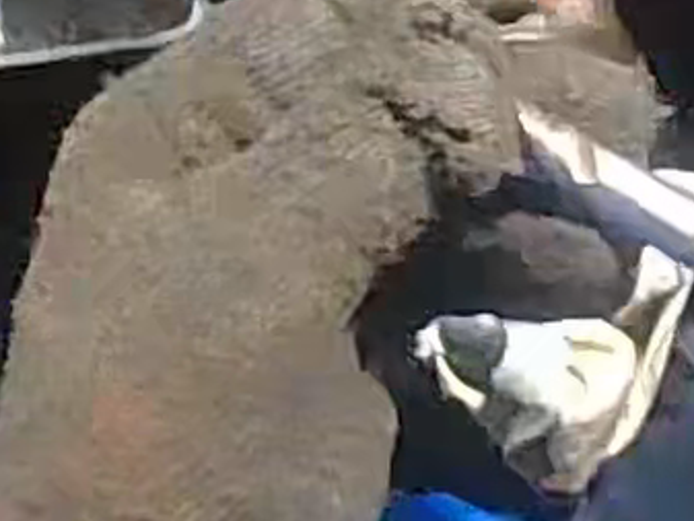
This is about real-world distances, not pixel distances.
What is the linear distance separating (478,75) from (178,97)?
0.192 ft

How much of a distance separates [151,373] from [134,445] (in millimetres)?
13

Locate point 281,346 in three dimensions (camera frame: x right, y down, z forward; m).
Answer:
(-0.011, 0.015, 0.258)

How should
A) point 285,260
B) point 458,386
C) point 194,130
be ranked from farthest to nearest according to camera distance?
point 458,386 → point 194,130 → point 285,260

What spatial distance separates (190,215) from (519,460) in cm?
32.8

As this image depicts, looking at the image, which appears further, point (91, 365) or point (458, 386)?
point (458, 386)

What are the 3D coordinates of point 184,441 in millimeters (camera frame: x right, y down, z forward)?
(-28, 31, 258)

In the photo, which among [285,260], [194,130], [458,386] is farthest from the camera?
[458,386]

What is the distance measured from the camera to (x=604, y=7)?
1.824 ft

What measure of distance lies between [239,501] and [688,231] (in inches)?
3.76

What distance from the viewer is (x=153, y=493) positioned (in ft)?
0.851

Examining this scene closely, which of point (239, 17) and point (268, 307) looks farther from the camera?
point (239, 17)

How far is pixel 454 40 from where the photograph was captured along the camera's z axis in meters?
0.260

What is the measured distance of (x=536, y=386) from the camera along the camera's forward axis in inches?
20.35

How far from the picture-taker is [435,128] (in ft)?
0.843

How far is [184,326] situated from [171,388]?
0.42 inches

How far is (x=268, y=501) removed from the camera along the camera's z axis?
270 mm

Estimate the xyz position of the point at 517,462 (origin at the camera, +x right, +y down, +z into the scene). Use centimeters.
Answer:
(6.5, 7.7, 56.8)

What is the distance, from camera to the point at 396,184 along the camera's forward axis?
26.2cm

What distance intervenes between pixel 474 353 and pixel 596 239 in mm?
250

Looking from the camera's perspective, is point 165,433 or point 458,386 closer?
point 165,433

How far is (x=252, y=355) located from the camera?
0.256 m

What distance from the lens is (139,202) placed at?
27.1cm
